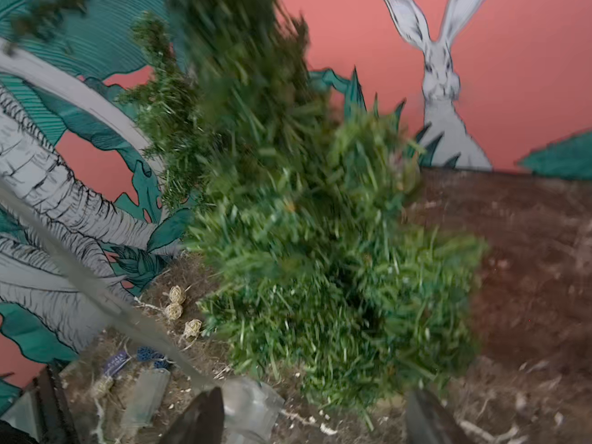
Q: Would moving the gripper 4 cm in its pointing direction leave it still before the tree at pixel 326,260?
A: yes
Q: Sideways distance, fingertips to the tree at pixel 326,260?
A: About 0.8 cm right.
